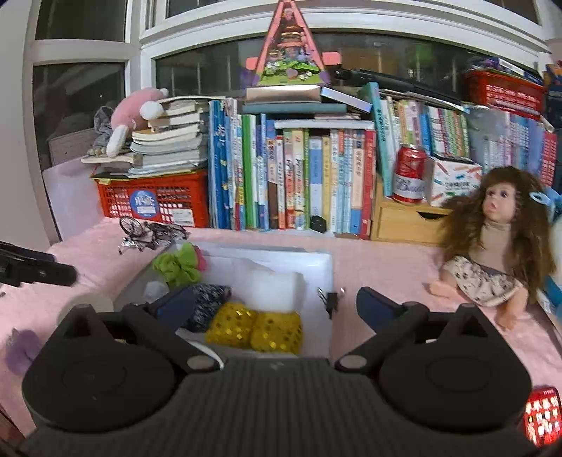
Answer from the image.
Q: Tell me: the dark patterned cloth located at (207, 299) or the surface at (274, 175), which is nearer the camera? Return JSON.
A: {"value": "dark patterned cloth located at (207, 299)"}
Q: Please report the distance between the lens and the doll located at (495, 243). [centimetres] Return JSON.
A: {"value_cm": 31}
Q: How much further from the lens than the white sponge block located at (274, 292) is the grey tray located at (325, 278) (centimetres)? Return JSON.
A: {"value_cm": 12}
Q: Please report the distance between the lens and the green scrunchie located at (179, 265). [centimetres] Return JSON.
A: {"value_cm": 39}
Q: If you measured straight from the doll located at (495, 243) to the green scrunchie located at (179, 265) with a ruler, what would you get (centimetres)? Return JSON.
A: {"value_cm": 51}
